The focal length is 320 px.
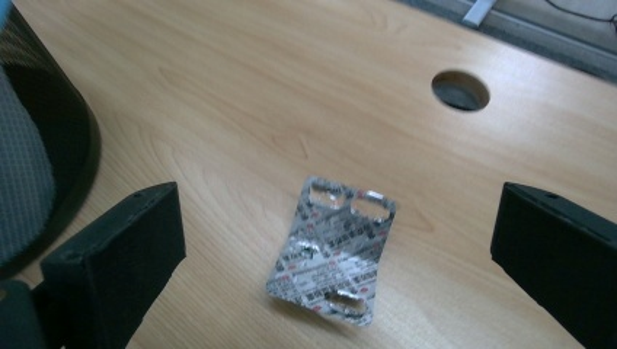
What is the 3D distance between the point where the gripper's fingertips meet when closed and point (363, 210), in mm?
83

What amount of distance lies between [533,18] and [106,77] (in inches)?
65.61

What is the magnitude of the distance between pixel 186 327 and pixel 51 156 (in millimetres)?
132

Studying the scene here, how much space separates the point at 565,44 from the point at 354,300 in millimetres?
1589

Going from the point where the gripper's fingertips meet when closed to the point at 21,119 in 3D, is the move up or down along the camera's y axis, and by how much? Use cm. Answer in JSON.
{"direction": "up", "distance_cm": 3.6}

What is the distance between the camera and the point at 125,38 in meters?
0.288

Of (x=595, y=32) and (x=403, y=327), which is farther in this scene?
(x=595, y=32)

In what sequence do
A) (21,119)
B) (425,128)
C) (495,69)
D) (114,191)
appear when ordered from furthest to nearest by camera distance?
(495,69)
(425,128)
(114,191)
(21,119)

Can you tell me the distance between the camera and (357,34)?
299 millimetres

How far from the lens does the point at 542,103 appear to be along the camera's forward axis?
10.30 inches

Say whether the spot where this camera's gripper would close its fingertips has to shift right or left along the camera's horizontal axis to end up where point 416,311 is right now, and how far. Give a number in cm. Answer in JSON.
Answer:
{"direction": "right", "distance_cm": 5.4}

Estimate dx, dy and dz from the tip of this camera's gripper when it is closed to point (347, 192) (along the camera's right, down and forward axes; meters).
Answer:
(0.015, 0.005, 0.079)

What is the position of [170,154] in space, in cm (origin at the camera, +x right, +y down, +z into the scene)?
(-9.9, -1.4, 22.7)

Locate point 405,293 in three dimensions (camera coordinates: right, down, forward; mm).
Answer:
(57, 70, 185)

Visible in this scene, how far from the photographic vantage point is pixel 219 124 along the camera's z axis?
0.793 ft

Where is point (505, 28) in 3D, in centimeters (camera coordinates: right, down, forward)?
(81.7, -60.3, 129.6)

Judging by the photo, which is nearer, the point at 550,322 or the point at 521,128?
the point at 550,322

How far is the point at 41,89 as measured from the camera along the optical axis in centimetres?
18.6

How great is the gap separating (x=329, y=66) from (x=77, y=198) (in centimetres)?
21.4

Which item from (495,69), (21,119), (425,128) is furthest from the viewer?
(495,69)

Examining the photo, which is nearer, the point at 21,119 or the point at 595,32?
the point at 21,119

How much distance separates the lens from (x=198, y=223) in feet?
0.664

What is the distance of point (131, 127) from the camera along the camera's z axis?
0.782 feet

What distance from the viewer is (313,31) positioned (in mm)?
300

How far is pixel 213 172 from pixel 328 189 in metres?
0.084

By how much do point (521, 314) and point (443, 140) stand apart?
124mm

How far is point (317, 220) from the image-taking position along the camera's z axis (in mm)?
195
